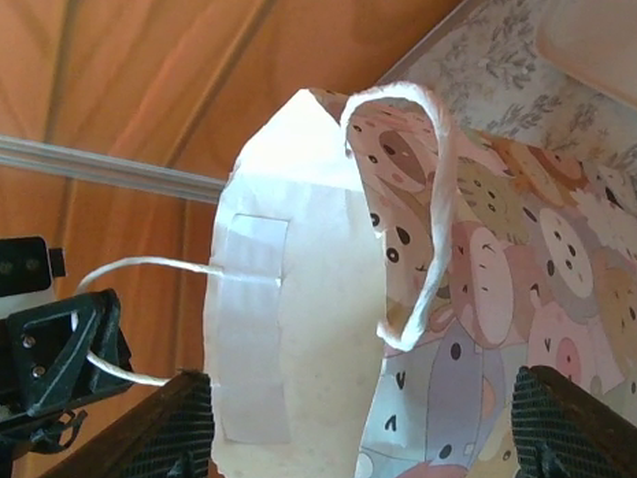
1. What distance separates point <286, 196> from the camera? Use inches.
14 in
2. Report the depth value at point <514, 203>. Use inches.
10 in
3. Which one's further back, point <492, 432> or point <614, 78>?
point <614, 78>
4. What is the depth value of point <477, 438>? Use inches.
8 in
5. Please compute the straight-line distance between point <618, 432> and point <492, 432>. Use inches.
6 in
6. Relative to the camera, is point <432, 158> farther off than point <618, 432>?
yes
